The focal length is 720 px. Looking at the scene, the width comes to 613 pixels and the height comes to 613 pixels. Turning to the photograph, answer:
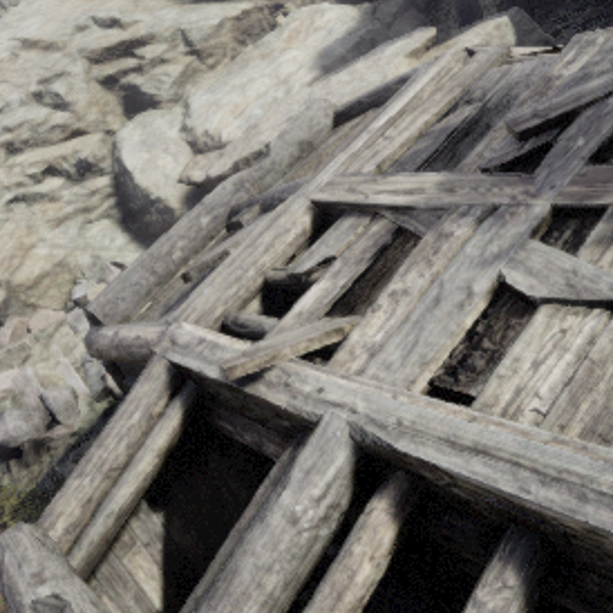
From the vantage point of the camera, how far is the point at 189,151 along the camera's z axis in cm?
1522

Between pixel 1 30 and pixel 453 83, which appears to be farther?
pixel 1 30

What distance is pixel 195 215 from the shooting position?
347 inches

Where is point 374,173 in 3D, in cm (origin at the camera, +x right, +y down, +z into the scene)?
(60, -129, 703)

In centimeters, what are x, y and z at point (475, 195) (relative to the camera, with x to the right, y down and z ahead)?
(121, -87, 577)

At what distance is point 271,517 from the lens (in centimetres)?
438

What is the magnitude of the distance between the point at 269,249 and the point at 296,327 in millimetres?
1363

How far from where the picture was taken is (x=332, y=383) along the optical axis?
15.9ft

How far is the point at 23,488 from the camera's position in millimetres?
11644

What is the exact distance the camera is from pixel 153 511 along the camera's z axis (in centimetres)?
630

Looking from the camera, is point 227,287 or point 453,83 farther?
point 453,83

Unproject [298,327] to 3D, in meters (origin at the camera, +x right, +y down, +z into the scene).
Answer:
(-0.10, 0.14, 5.64)

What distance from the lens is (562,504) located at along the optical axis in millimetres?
3523

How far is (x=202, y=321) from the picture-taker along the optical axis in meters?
6.46

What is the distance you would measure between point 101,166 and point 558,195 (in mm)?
12330

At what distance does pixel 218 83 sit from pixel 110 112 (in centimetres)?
263

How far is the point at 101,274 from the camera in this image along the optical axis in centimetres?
1499

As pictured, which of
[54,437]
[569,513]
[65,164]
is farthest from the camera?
[65,164]

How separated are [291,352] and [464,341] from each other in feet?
3.82

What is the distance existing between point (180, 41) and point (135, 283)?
33.9 feet

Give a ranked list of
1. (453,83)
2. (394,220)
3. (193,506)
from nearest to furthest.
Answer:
(394,220), (193,506), (453,83)

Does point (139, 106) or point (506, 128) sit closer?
point (506, 128)

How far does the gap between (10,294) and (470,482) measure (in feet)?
41.9
